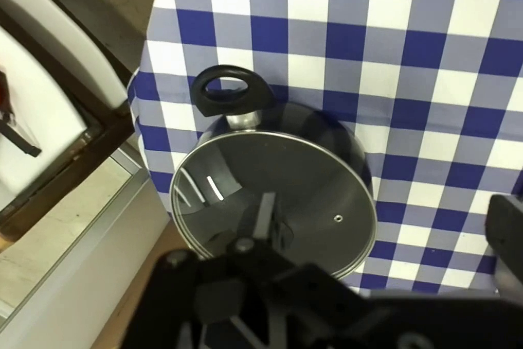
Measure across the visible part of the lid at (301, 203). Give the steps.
Physical size ≈ 24.1 cm
Endpoints: (171, 183), (375, 215)
Size in pixels = √((375 − 171)² + (215 − 183)²) = 206 px
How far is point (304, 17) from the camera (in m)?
0.421
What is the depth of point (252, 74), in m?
0.347
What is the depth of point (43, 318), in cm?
95.9
